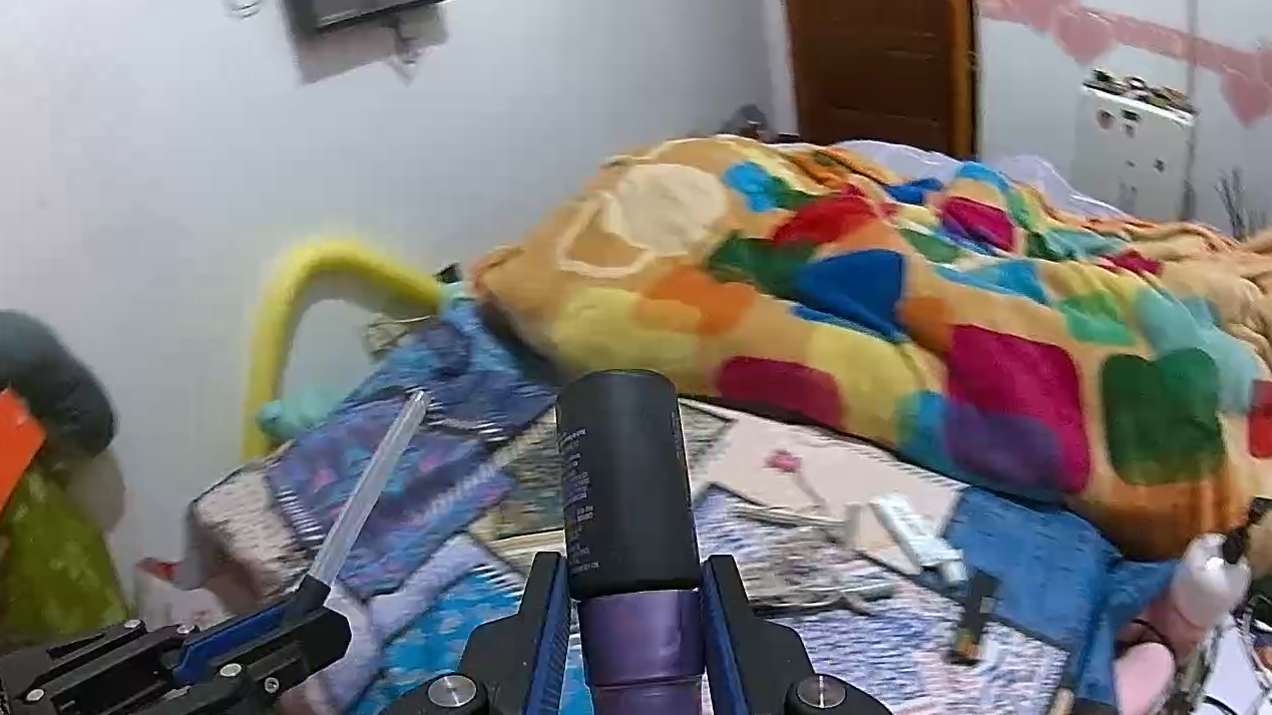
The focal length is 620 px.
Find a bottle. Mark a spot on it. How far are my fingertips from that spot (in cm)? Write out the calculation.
Where the fingertips would meet: at (630, 593), depth ≈ 12.9 cm
Bottle: at (623, 462), depth ≈ 11.4 cm
Forward = object depth - fingertip depth = 11.4 - 12.9 = -1.5 cm
Right of the fingertips ≈ -0.1 cm
Down from the fingertips ≈ -2.9 cm
Total distance = sqrt(forward^2 + right^2 + down^2) = sqrt((-1.5)^2 + (-0.1)^2 + (-2.9)^2) = 3.3 cm
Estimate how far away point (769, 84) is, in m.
2.591
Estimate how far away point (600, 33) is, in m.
1.670
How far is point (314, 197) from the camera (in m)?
1.154
